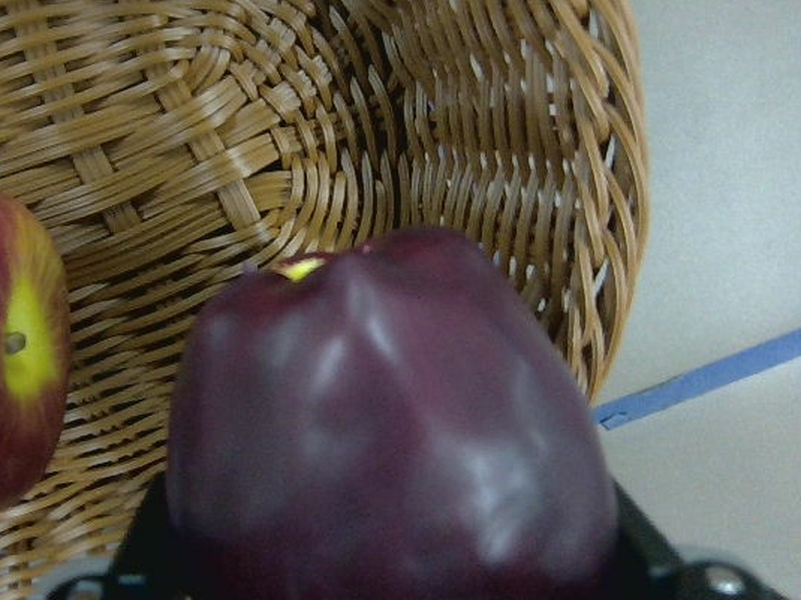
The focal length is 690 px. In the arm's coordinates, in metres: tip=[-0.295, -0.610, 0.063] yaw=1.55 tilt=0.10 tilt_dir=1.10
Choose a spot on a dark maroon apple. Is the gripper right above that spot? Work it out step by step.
Dark maroon apple: pixel (384, 436)
Going straight down, the gripper lands at: (347, 402)
Offset right in the picture ≈ -0.007 m (measured parallel to the ground, though from here the point appears right of the landing spot)
Offset up in the picture ≈ 0.035 m (measured parallel to the ground, though from here the point appears below the landing spot)
Picture right, in the arm's axes = (cos(yaw), sin(yaw)) = (cos(1.55), sin(1.55)) = (0.021, 1.000)
Picture up, in the arm's axes = (-sin(yaw), cos(yaw)) = (-1.000, 0.021)
Move = offset right × picture right + offset up × picture up = -0.007 × (0.021, 1.000) + 0.035 × (-1.000, 0.021) = (-0.035, -0.006) m
New position = tip + move = (-0.295, -0.610) + (-0.035, -0.006) = (-0.330, -0.616) m
Distance to move = √((-0.035)² + (-0.006)²) = 0.036 m
Lined up (within 0.02 m)? 0.036 ≥ 0.02, so no
